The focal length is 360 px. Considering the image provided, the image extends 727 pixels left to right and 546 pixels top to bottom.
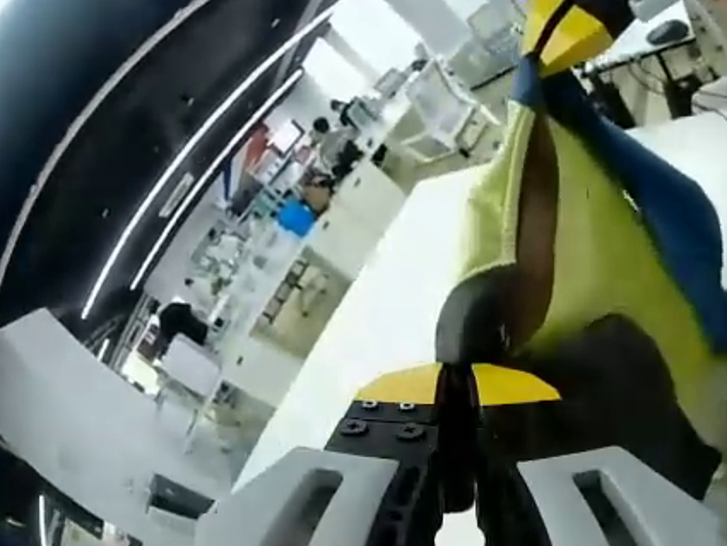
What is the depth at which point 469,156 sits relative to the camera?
2.802 m

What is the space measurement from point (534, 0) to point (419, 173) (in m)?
3.739

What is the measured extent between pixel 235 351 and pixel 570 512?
263.9 centimetres

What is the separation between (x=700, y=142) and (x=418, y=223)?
2.907 ft

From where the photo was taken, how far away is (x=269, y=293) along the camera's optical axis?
2.566m

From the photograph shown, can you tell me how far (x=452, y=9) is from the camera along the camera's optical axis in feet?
10.683

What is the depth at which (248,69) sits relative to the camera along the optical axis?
4.632 meters

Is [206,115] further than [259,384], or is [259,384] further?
[206,115]

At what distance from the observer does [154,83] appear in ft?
8.936

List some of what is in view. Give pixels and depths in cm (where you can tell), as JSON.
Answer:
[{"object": "white table", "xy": [372, 310], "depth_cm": 109.4}, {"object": "yellow garment", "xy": [604, 252]}]

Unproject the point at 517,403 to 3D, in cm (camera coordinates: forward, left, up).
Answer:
(8.2, -3.7, -3.4)

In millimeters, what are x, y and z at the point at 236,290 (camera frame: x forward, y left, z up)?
(2466, 903, -144)

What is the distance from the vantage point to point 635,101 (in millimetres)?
1562

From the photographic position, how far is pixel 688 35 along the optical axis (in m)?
0.353

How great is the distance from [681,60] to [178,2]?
3586 mm

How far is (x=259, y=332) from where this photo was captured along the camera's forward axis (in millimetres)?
2782

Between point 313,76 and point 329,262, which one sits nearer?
point 329,262
